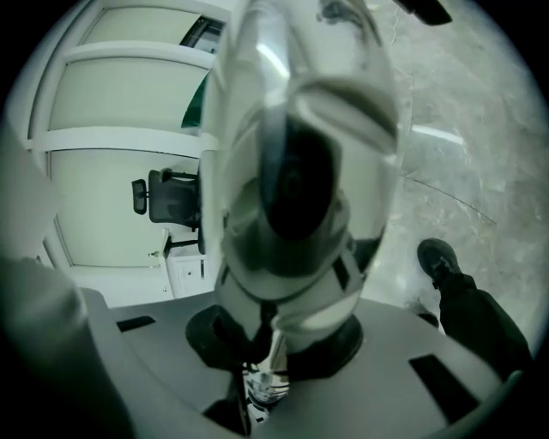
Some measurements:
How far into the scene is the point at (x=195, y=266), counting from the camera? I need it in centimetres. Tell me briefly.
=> Looks like 109.0cm.
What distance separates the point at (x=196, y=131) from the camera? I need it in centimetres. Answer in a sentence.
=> It's roughly 109.7cm from the lens.
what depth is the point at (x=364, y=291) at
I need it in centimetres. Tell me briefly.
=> Approximately 40.9cm.
